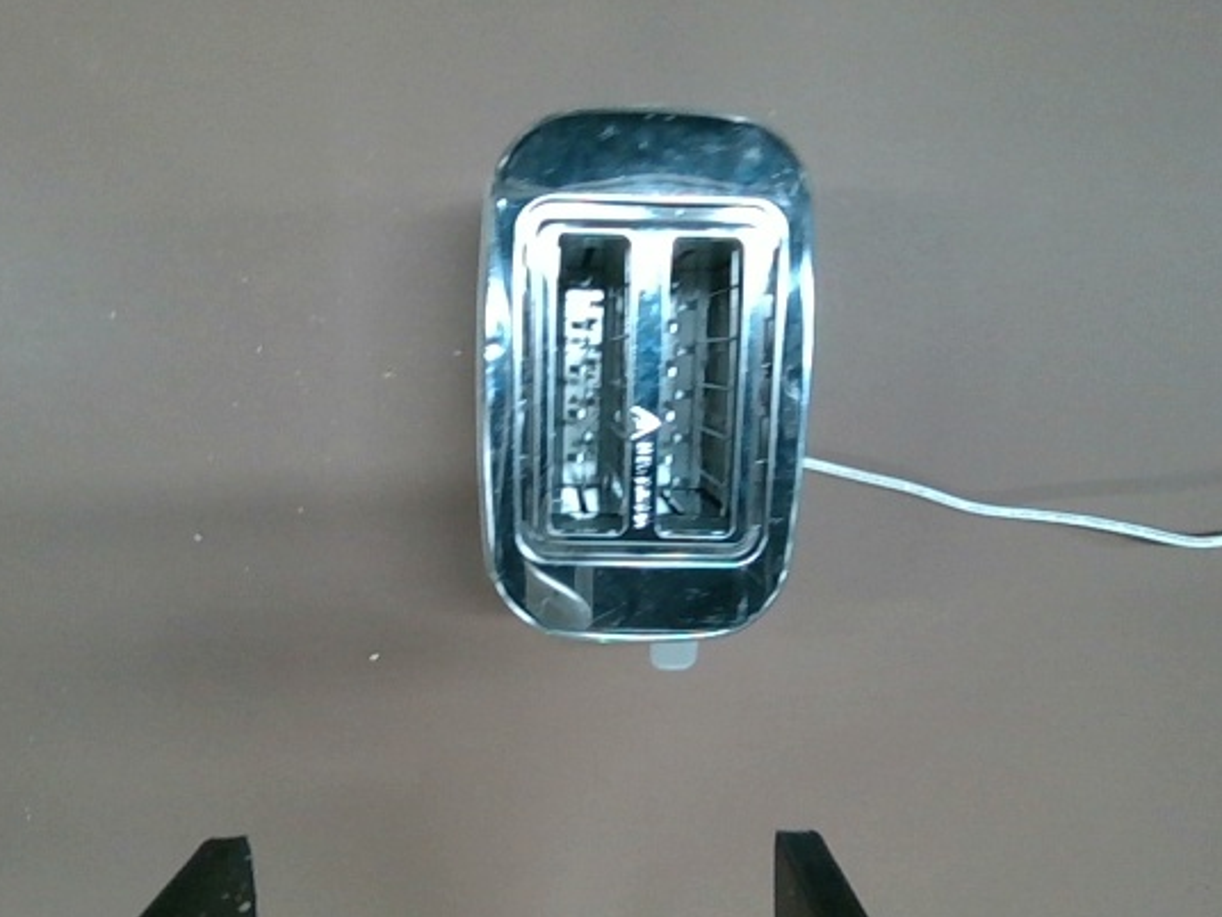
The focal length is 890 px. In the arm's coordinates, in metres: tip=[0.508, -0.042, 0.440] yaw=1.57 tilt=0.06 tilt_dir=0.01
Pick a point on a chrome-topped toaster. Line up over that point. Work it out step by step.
Chrome-topped toaster: at (648, 377)
Spot straight below the gripper: (544, 557)
Gap right in the image ≈ 0.050 m
Gap up in the image ≈ 0.084 m
Image right, in the arm's axes = (cos(yaw), sin(yaw)) = (cos(1.57), sin(1.57)) = (0.001, 1.000)
Image up, in the arm's axes = (-sin(yaw), cos(yaw)) = (-1.000, 0.001)
Move = gap right * image right + gap up * image up = 0.050 * (0.001, 1.000) + 0.084 * (-1.000, 0.001) = (-0.084, 0.050) m
Target = tip + move = (0.508, -0.042) + (-0.084, 0.050) = (0.424, 0.008) m
Distance to move = sqrt((-0.084)^2 + 0.050^2) = 0.098 m
Lined up already (within 0.02 m)? 0.098 >= 0.02, so no
